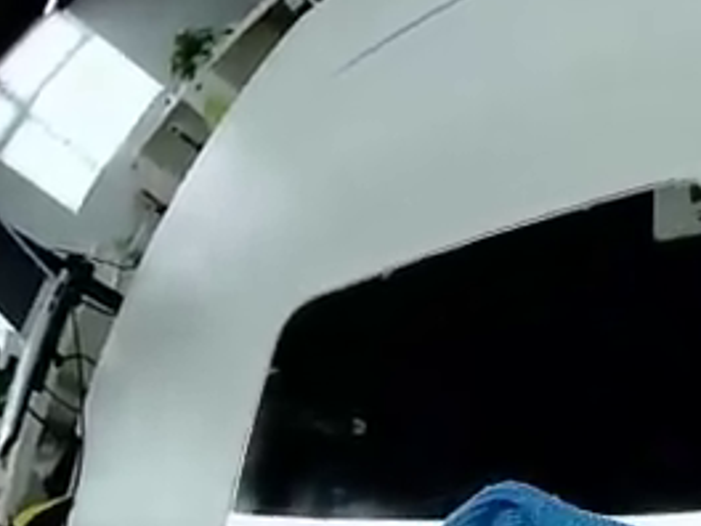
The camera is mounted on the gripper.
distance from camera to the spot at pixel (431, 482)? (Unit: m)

About 0.174 m.

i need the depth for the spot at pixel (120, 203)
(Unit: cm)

About 495.7 cm.

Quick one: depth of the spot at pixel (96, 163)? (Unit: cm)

About 488.5 cm.

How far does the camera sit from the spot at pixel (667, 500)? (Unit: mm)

About 111 mm.

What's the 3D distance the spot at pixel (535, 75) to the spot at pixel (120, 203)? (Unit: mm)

About 5218 mm.

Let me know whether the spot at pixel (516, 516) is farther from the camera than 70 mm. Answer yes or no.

Yes.

